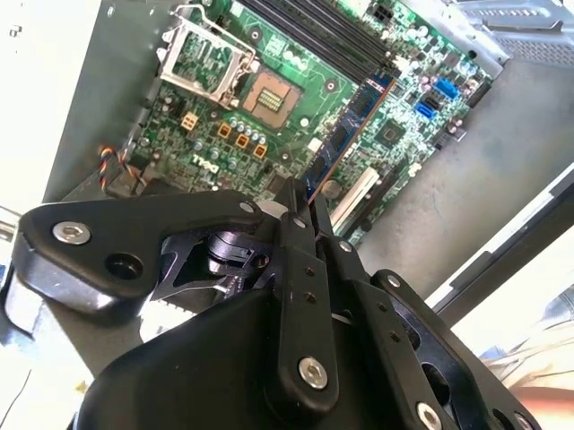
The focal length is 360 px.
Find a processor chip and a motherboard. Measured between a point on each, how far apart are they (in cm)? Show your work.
Processor chip: pixel (272, 98), depth ≈ 31.0 cm
Motherboard: pixel (262, 75), depth ≈ 29.9 cm
Offset in the image plane ≈ 1.8 cm
Depth offset = 31.0 − 29.9 = 1.1 cm
Straight-line distance = √(offset in the image plane² + depth offset²) = √(1.8² + 1.1²) = 2.1 cm
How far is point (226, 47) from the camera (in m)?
0.28
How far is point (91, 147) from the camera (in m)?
0.23
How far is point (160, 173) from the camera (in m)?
0.34
